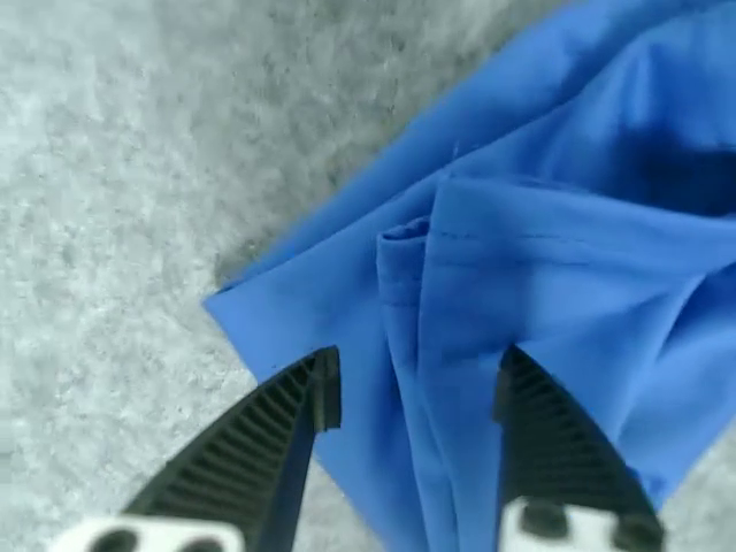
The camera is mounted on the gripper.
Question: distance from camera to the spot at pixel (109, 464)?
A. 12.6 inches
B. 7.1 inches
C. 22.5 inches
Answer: B. 7.1 inches

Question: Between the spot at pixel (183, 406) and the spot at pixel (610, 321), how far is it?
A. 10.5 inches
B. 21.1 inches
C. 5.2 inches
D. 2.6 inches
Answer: C. 5.2 inches

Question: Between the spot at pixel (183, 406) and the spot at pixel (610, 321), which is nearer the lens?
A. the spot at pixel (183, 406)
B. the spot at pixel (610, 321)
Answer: B. the spot at pixel (610, 321)

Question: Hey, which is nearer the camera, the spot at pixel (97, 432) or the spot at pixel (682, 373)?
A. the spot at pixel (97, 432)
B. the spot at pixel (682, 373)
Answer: B. the spot at pixel (682, 373)

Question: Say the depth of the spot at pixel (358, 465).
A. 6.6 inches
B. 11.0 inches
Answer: A. 6.6 inches

